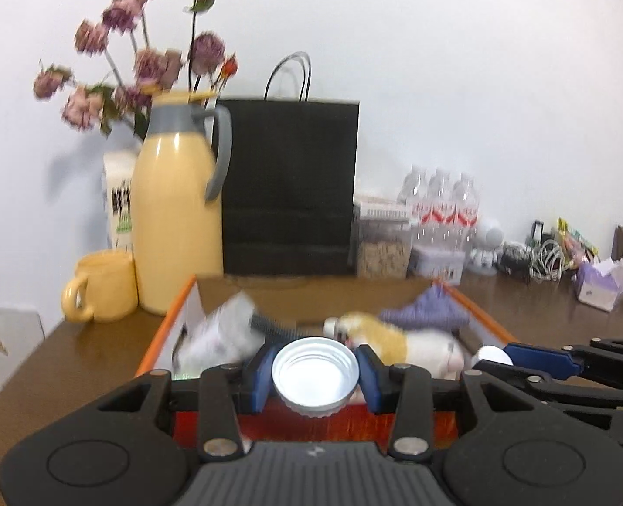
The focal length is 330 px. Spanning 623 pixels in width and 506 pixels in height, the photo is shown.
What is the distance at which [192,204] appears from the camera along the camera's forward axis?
406 mm

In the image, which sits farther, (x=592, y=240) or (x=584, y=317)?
(x=592, y=240)

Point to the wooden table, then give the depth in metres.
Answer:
(69, 365), 0.286 metres

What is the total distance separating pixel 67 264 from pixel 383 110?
0.821m

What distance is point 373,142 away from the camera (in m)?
0.656

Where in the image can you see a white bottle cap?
[315,376]

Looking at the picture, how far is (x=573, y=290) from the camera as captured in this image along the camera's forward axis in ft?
1.993

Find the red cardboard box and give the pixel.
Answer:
(319,425)

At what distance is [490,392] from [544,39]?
104.5 centimetres

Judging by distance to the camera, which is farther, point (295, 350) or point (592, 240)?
point (592, 240)

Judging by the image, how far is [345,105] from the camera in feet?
1.688

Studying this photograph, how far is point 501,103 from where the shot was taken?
25.67 inches

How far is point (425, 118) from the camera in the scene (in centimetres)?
65.0

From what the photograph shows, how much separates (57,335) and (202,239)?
0.254 metres

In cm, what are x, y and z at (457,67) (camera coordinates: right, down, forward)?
(33.9, -44.2, 62.0)

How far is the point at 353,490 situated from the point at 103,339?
415mm

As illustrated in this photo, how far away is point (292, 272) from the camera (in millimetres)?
588

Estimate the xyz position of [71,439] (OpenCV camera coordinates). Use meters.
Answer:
(-0.053, 0.040, 0.048)

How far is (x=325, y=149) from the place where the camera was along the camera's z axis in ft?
1.768

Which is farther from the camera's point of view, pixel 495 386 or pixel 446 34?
pixel 446 34
